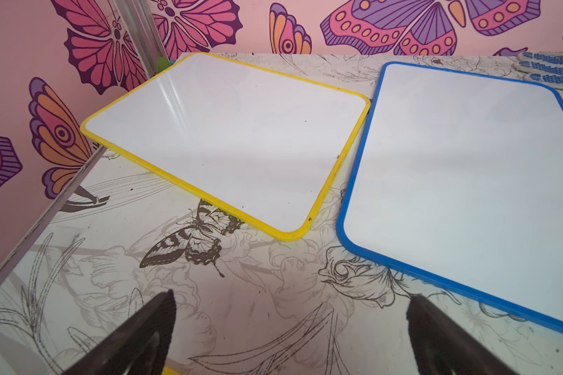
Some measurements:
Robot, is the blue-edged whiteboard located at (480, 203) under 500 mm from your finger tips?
Yep.

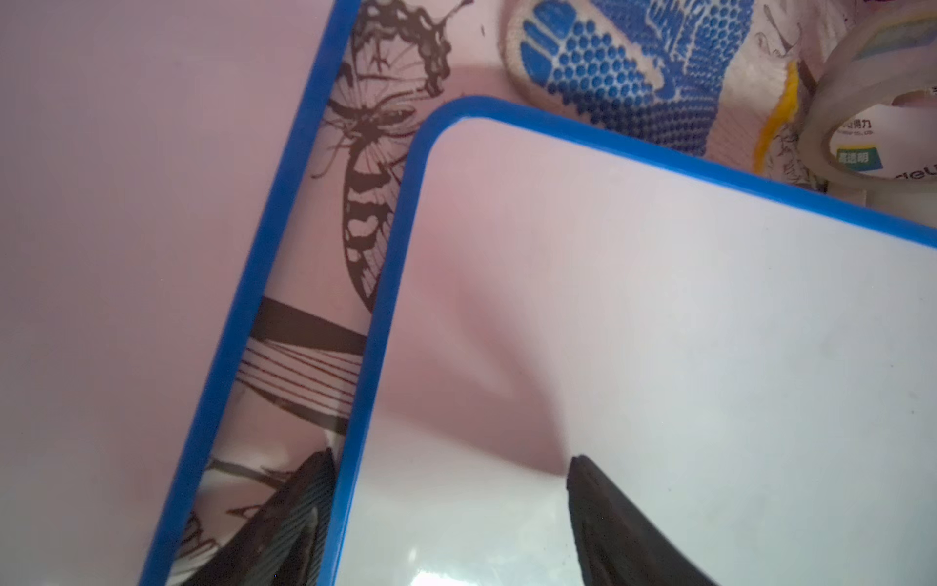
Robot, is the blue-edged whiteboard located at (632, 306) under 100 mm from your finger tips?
Yep.

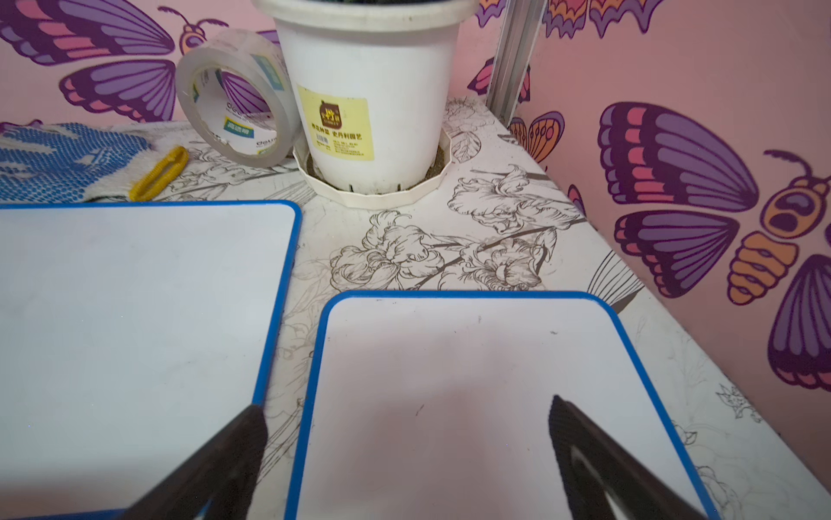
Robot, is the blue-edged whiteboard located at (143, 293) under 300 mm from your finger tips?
Yep.

